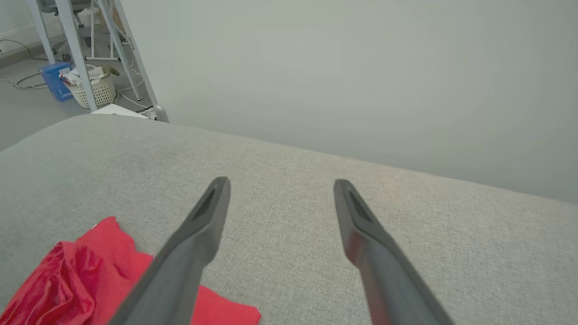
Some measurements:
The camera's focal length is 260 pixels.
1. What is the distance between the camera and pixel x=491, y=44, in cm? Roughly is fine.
42 cm.
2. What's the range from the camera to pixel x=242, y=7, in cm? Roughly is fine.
Close to 53 cm.
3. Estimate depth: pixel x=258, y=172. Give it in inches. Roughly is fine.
Somewhere near 15 in.
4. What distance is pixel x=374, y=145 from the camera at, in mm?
The camera is 609 mm from pixel x=374, y=145.
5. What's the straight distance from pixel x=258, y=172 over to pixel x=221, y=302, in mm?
It's about 193 mm.
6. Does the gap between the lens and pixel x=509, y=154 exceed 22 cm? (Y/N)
Y
